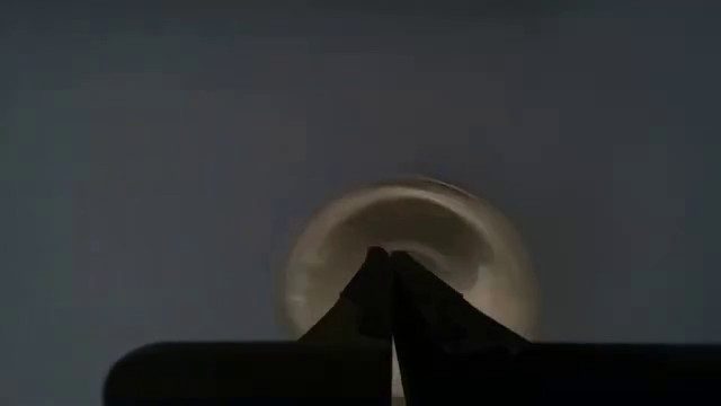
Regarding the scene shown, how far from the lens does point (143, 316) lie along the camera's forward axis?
17.4 centimetres

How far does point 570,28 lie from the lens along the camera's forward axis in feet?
0.464

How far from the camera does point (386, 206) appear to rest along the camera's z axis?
0.489ft

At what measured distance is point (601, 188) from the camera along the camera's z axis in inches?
5.87

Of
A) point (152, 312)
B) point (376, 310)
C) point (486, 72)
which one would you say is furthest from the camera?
point (152, 312)

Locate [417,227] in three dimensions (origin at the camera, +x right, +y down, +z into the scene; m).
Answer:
(0.022, 0.008, 0.149)

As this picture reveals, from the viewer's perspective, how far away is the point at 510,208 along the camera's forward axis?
153 mm

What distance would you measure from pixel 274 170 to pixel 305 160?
0.015 m

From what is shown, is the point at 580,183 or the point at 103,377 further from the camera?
the point at 103,377

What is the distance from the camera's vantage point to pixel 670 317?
0.505 feet

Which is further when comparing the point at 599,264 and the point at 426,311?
the point at 599,264

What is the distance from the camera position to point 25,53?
0.161 metres

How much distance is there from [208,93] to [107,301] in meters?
0.112

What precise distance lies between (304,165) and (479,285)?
8.9 centimetres

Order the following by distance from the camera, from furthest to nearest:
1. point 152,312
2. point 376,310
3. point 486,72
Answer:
point 152,312 > point 486,72 > point 376,310

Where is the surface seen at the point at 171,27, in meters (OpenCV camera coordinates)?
(-0.081, -0.076, 0.154)

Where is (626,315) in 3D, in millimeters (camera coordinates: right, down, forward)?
(114, 47, 155)

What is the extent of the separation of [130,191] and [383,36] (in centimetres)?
13.2

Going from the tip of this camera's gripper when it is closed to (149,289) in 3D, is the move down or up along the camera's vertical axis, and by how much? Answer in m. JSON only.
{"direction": "down", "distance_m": 0.020}

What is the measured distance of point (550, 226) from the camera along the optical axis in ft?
0.501

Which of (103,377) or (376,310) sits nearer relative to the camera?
(376,310)

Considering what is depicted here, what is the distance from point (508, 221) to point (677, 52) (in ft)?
0.297

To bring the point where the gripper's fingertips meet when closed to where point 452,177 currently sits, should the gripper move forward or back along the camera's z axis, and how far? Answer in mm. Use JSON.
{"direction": "forward", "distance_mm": 43}

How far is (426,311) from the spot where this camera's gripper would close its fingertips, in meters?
0.040

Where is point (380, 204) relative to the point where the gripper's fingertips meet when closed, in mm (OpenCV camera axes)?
(-3, -20, 40)

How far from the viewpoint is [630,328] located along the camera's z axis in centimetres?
15.6

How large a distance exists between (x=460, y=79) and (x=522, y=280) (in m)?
0.087
